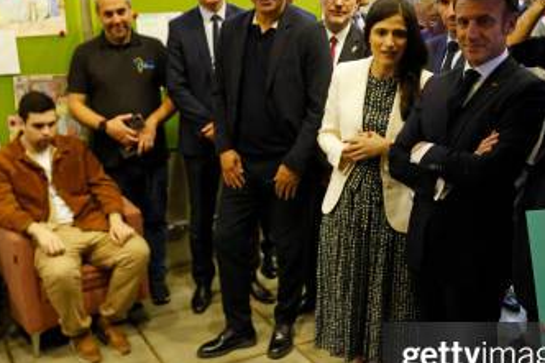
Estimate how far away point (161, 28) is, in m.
3.738
